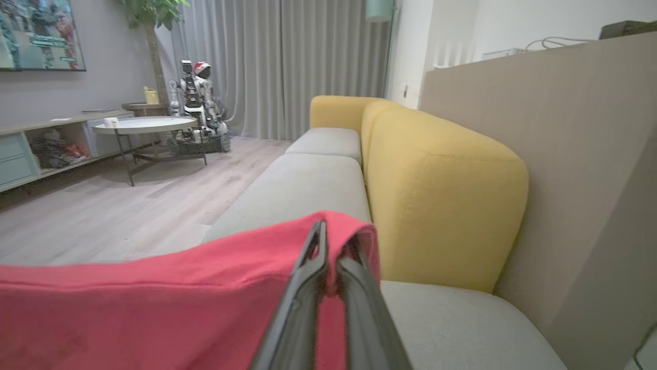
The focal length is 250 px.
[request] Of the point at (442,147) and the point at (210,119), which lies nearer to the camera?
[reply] the point at (442,147)
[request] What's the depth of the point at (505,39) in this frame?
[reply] about 3.7 ft
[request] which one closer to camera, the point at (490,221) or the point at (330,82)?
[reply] the point at (490,221)
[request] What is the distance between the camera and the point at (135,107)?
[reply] about 8.0 ft
